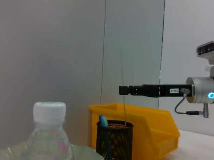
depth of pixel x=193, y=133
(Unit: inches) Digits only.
32.6
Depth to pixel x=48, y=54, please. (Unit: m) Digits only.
0.477
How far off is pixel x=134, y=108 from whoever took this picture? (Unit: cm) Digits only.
64.5
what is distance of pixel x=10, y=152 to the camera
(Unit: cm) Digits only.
40.3
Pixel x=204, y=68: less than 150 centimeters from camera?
yes
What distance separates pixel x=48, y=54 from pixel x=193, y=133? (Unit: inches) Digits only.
26.0
